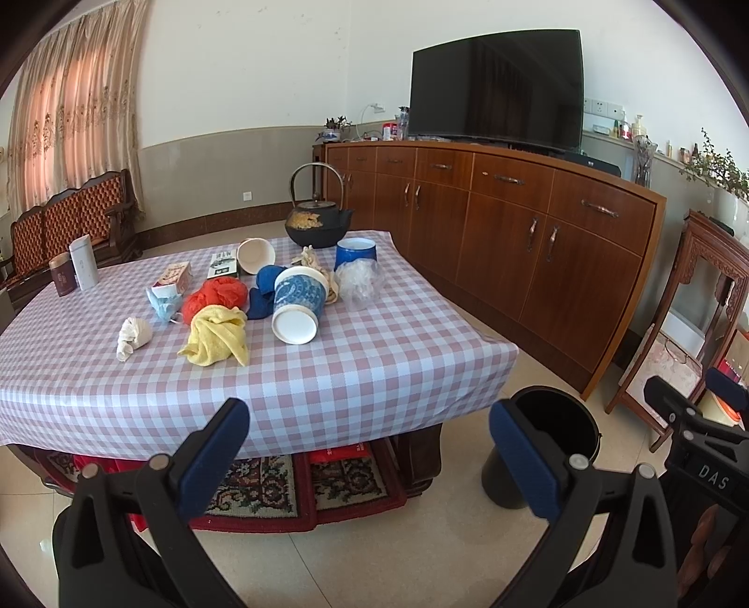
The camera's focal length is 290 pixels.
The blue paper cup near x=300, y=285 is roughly 5.9 cm across.
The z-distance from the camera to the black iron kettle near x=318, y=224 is 57.1 cm.
